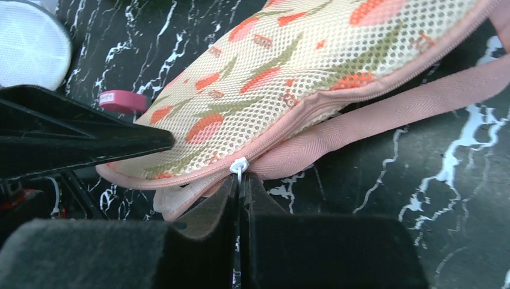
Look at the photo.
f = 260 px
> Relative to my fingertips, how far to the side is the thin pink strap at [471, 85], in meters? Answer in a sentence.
Centering the tool tip on the thin pink strap at [471, 85] calls for a sideways translation of 0.153 meters right.
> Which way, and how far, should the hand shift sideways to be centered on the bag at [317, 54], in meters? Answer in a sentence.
The off-center distance of the bag at [317, 54] from the gripper centerline is 0.044 meters right.
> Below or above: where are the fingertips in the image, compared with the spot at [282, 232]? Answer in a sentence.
In the image, the fingertips are above the spot at [282, 232].
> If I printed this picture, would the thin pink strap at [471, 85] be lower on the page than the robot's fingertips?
No.
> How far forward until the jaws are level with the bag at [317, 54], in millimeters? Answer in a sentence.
Moving straight along its axis, the tool tip reaches the level of the bag at [317, 54] after 48 millimeters.
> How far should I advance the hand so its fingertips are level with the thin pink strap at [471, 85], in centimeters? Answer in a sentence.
Moving straight along its axis, the tool tip reaches the level of the thin pink strap at [471, 85] after 5.6 centimeters.
